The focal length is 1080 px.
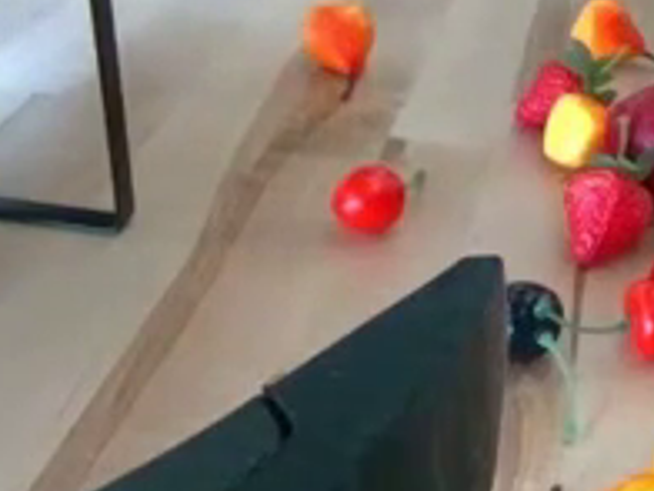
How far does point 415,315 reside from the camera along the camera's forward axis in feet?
0.31

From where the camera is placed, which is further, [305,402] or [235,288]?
[235,288]

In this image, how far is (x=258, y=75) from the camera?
507 millimetres

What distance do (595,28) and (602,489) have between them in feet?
0.91

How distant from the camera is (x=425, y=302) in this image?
0.318ft

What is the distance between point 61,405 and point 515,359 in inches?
5.23

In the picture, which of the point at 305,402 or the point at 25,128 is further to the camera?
the point at 25,128

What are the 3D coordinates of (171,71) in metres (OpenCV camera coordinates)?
(-0.066, -0.078, 0.509)

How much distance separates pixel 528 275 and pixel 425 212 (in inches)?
2.07

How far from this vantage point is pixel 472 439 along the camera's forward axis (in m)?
0.09

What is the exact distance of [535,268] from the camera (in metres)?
0.40

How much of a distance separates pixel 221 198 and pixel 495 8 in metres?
0.21

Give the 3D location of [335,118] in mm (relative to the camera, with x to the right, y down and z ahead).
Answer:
(5, -55, 478)

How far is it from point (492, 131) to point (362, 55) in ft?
0.26

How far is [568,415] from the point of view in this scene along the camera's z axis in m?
0.34

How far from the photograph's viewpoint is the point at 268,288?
0.39 m

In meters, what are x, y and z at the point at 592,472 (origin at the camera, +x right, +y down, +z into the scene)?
(0.077, 0.067, 0.315)

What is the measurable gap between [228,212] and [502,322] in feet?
1.07

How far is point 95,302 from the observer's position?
1.258 ft

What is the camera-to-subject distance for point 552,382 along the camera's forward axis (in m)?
0.34
